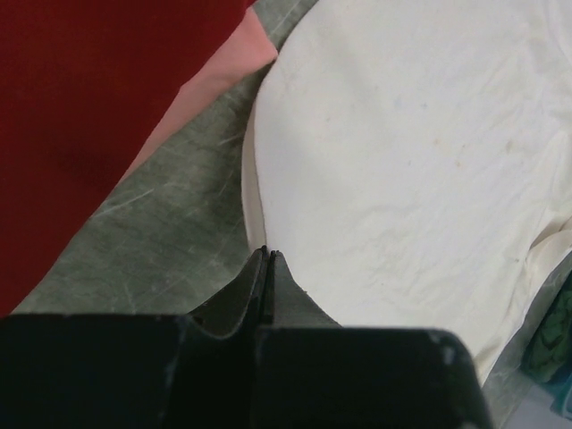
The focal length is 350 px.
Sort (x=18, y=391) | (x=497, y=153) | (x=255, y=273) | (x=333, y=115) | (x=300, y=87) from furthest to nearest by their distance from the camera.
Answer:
(x=497, y=153) > (x=333, y=115) > (x=300, y=87) > (x=255, y=273) > (x=18, y=391)

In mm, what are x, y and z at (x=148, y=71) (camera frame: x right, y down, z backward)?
(-54, -58, -139)

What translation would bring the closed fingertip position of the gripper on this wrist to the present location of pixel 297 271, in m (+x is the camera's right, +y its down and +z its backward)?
(0.016, 0.027, -0.139)

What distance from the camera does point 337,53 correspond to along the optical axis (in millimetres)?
246

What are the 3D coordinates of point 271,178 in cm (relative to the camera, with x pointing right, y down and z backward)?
(-1.0, -2.7, -25.0)

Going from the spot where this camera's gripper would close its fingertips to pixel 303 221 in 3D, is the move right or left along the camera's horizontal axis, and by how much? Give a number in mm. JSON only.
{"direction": "right", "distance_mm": 21}

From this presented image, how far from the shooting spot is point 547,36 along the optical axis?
1.232 feet

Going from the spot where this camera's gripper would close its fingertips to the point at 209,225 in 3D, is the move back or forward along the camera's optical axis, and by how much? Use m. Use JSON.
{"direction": "forward", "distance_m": 0.086}

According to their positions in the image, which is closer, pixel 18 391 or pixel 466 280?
pixel 18 391

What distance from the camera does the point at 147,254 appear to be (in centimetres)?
21.9

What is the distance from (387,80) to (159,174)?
190 millimetres

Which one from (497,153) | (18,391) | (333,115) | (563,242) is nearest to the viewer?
(18,391)

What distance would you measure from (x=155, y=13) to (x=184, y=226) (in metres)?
0.128

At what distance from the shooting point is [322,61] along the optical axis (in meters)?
0.242

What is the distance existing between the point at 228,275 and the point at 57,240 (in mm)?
122

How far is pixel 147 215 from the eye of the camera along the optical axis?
212 millimetres

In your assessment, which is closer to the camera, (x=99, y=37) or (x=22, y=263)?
(x=99, y=37)

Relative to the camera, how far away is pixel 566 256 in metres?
0.619

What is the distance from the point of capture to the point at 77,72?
12.9 cm

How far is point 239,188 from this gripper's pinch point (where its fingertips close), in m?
0.100

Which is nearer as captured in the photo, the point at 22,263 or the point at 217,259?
the point at 22,263

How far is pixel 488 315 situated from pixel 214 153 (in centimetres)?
47.2

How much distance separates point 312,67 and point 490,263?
382mm

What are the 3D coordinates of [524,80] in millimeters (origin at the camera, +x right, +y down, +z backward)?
(262, -149, -379)

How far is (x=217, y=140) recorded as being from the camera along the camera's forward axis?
220 mm

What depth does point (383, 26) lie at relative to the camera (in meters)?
0.260

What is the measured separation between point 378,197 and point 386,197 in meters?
0.010
